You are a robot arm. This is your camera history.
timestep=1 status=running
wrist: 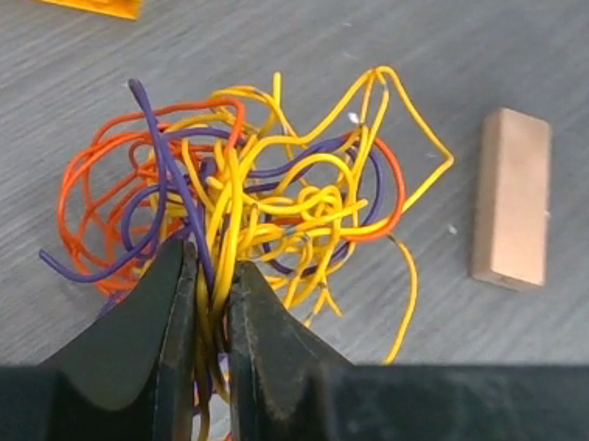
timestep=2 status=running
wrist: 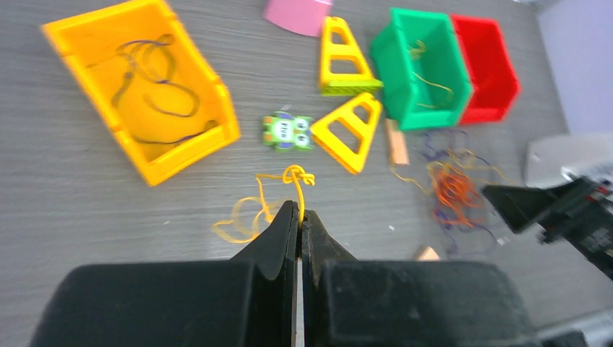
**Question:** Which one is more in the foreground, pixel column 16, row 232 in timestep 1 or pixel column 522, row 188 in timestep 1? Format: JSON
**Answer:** {"answer": "pixel column 16, row 232 in timestep 1"}

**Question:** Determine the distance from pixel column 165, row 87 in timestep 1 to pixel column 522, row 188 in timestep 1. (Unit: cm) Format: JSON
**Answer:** {"answer_cm": 15}

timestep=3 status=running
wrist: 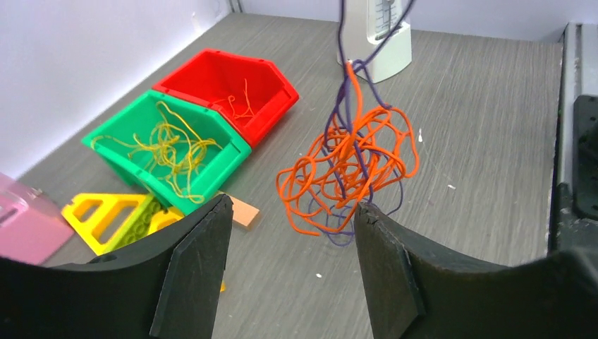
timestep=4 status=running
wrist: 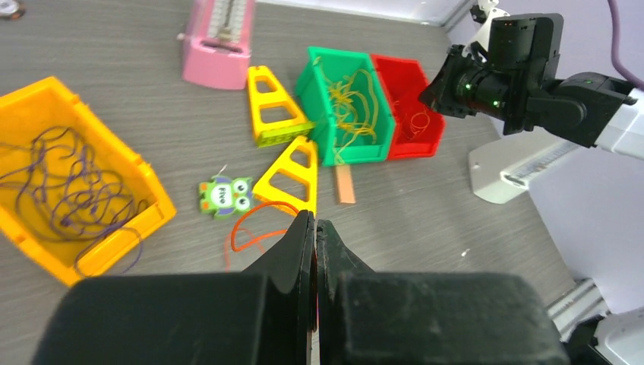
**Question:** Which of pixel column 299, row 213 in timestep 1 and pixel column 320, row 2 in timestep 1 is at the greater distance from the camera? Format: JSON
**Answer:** {"answer": "pixel column 320, row 2 in timestep 1"}

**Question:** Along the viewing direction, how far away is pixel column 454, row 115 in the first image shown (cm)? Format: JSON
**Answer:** {"answer_cm": 31}

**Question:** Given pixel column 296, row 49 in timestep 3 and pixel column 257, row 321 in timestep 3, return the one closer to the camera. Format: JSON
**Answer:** {"answer": "pixel column 257, row 321 in timestep 3"}

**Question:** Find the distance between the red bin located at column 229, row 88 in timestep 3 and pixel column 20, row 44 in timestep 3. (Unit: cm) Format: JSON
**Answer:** {"answer_cm": 32}

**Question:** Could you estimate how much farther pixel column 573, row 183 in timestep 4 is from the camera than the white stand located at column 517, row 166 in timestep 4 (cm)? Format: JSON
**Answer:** {"answer_cm": 12}

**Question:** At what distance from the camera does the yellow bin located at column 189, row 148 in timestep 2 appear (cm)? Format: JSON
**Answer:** {"answer_cm": 36}

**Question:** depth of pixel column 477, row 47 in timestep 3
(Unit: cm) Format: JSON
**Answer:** {"answer_cm": 52}

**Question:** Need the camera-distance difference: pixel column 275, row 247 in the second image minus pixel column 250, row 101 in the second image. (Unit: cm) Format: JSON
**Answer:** {"answer_cm": -35}

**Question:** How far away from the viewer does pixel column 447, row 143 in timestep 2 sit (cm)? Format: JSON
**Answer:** {"answer_cm": 56}

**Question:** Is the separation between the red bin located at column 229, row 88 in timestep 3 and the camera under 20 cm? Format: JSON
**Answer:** {"answer": false}

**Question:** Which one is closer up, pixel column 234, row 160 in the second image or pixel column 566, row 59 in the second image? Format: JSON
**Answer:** {"answer": "pixel column 234, row 160 in the second image"}

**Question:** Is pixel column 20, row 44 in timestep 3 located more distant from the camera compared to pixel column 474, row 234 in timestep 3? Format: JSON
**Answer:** {"answer": true}

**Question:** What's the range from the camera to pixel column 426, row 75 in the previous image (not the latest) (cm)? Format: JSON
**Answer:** {"answer_cm": 50}

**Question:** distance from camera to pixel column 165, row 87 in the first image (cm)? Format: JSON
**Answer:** {"answer_cm": 26}

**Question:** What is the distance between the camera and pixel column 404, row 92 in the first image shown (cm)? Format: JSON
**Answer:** {"answer_cm": 30}

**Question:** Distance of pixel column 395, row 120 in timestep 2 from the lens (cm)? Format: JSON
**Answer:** {"answer_cm": 51}

